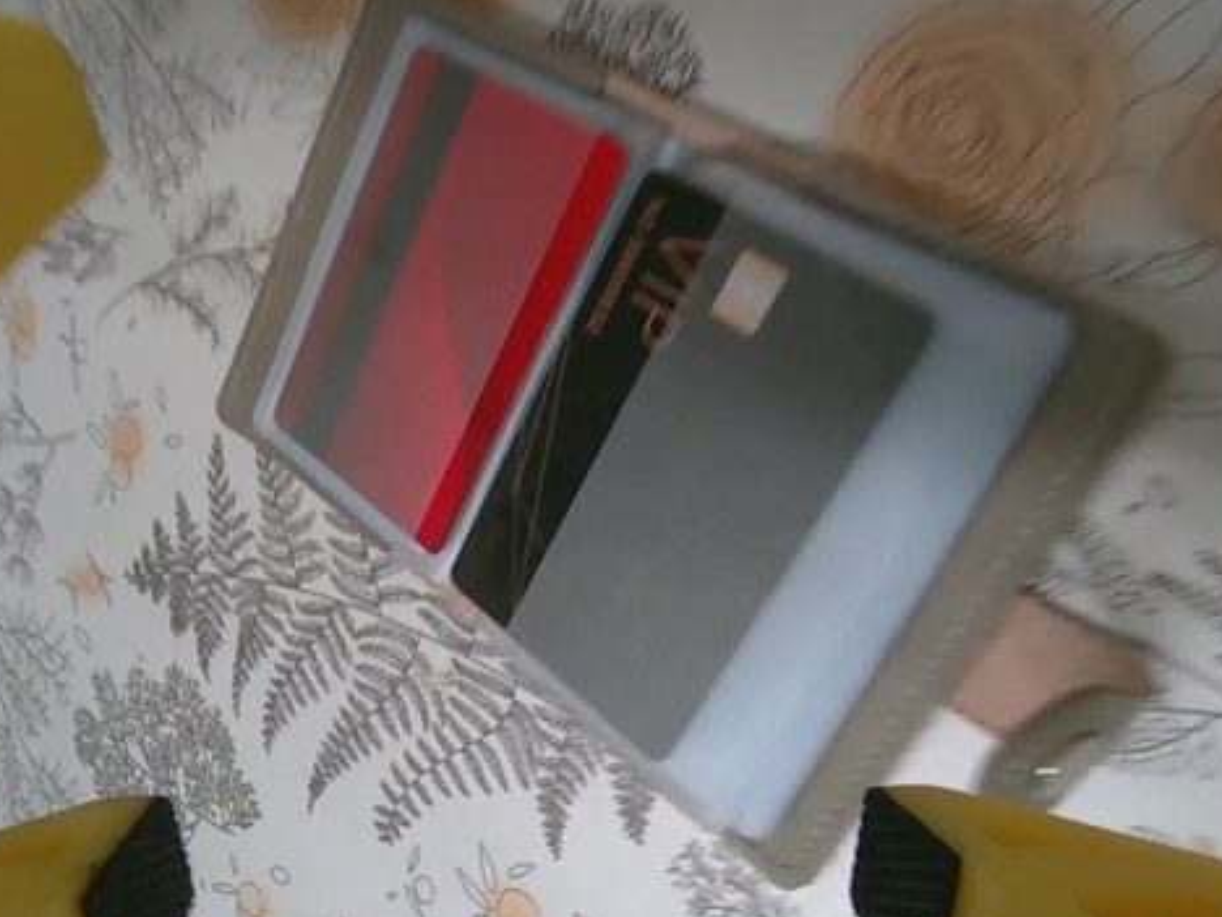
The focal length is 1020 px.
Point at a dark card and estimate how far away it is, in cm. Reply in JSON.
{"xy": [714, 476], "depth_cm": 16.6}
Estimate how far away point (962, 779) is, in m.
0.154
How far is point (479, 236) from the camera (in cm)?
19.1
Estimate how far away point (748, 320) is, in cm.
16.1
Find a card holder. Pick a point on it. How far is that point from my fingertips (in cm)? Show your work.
Where the fingertips would meet: at (524, 837), depth ≈ 9.3 cm
Card holder: at (977, 463), depth ≈ 14.3 cm
Ahead = object depth - fingertip depth = 14.3 - 9.3 = 5.0 cm
Right of the fingertips ≈ 6.5 cm
Down from the fingertips ≈ -3.3 cm
Distance = √(ahead² + right² + down²) = √(5.0² + 6.5² + (-3.3)²) = 8.8 cm
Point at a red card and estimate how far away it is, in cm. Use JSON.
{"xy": [450, 309], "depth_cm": 19.6}
